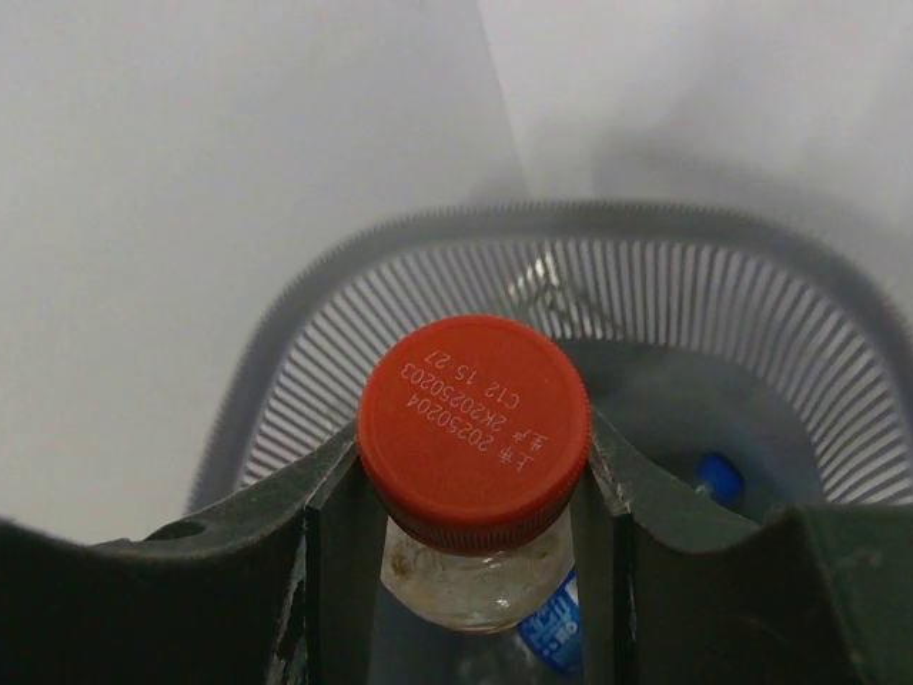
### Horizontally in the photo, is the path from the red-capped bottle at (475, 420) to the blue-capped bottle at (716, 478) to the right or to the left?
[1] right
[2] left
1

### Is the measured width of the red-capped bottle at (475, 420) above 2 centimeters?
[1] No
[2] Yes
2

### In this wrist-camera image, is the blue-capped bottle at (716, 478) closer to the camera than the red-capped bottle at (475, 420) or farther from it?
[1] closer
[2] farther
2

